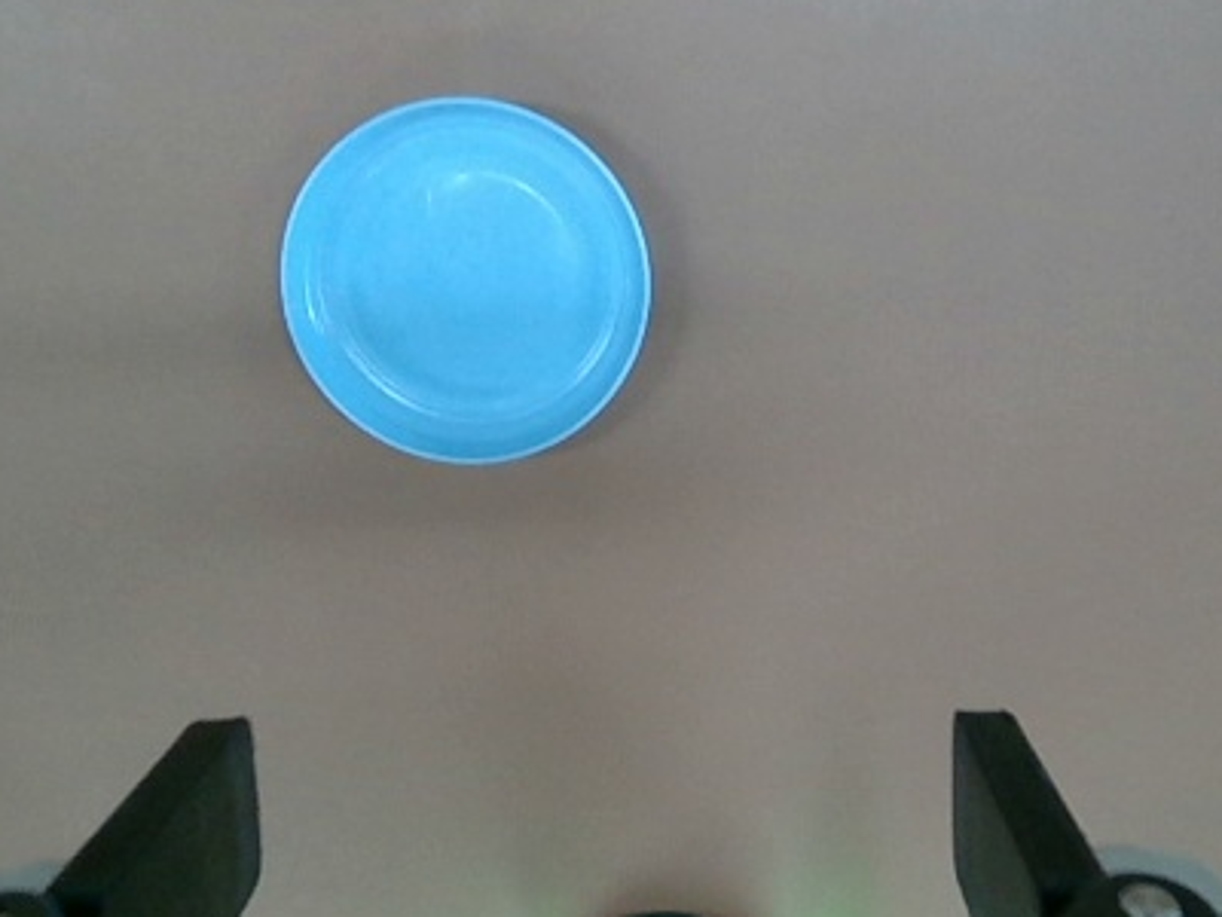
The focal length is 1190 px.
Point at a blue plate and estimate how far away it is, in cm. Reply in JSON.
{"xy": [462, 252], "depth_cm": 64.8}
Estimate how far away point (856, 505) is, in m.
0.671
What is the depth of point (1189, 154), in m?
0.629
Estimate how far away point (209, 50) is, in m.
0.638
